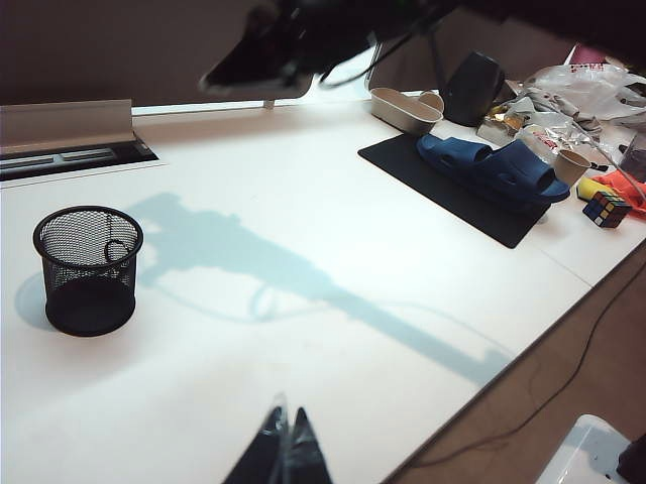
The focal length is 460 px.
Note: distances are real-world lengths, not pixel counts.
Please determine how far apart point 480,198 and point 605,172 are. 560 mm
Is point 464,41 nearer the camera than point 94,113, or is it the reverse? point 94,113
Could you estimate how much farther point 587,226 is from the camera than point 123,40? 292 mm
